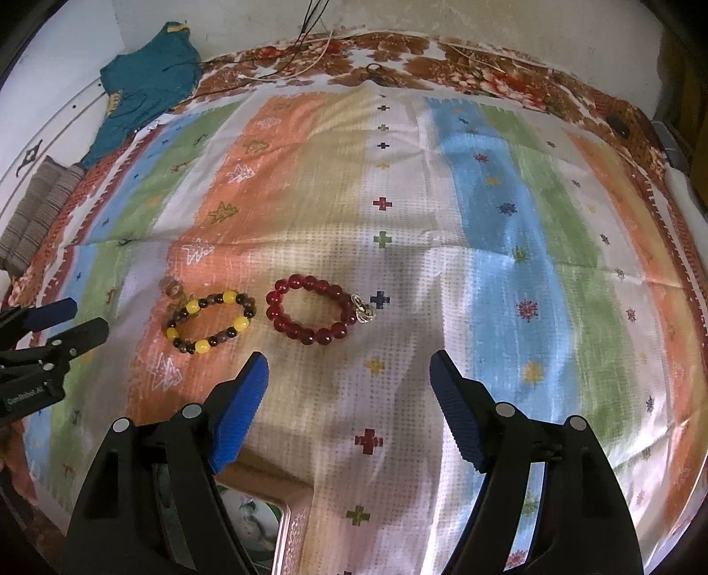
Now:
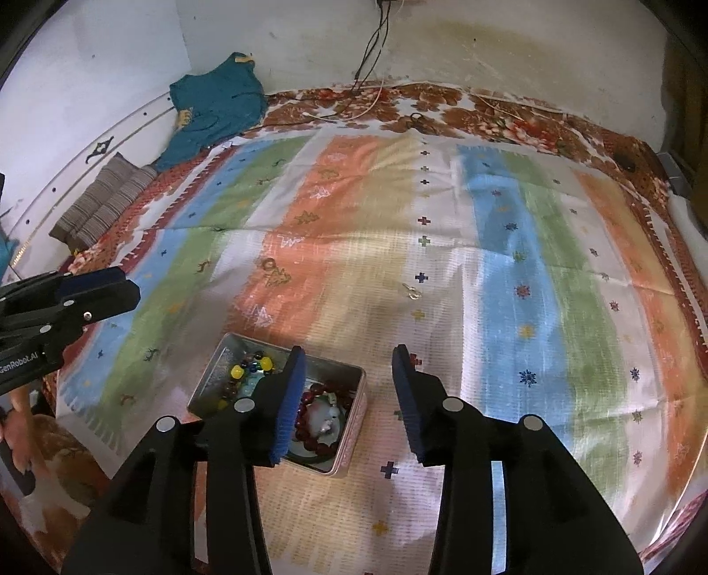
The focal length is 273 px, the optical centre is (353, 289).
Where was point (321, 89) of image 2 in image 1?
[262, 48]
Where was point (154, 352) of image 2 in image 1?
[77, 414]
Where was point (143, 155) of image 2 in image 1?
[73, 153]
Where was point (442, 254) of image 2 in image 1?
[410, 259]
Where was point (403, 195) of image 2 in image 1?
[352, 168]
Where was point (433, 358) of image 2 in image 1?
[399, 435]
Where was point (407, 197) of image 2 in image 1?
[357, 170]
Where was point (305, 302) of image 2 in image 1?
[217, 349]
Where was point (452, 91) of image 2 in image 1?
[418, 40]
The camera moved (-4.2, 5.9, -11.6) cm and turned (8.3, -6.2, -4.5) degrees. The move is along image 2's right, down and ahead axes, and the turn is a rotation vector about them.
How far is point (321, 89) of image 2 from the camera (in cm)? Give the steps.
Same point in image 1: (262, 48)
Lens distortion: too large to triangulate
Depth ≈ 82.9 cm
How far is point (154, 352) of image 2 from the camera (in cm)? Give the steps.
Same point in image 1: (77, 414)
Lens distortion: too large to triangulate
Depth ≈ 28.9 cm
